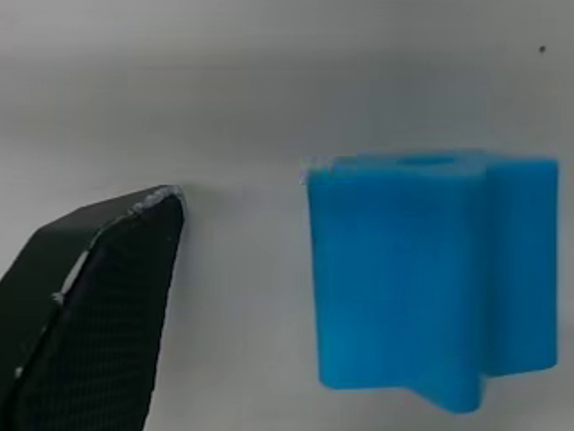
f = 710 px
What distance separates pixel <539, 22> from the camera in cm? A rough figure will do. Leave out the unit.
10

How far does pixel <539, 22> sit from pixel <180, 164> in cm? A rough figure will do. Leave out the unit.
6

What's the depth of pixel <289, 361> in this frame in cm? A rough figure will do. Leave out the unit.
11

